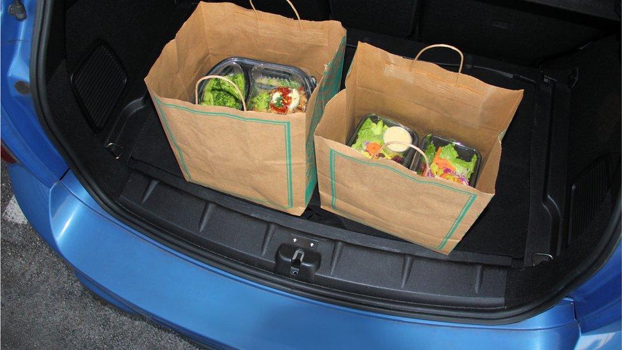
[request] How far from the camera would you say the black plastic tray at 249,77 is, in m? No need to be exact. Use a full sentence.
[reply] Relative to the camera, the black plastic tray at 249,77 sits at a depth of 1.46 m.
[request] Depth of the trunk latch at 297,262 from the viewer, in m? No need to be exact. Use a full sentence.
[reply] Seen from the camera, the trunk latch at 297,262 lies at a depth of 1.28 m.
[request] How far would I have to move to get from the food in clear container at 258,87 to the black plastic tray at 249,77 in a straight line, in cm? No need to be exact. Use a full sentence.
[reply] In the real scene, the food in clear container at 258,87 and the black plastic tray at 249,77 are separated by 3 cm, point to point.
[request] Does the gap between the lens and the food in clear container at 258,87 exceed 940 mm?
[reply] yes
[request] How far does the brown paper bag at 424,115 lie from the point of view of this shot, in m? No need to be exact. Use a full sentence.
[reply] The camera is separated from the brown paper bag at 424,115 by 1.37 m.
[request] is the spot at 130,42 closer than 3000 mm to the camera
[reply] yes
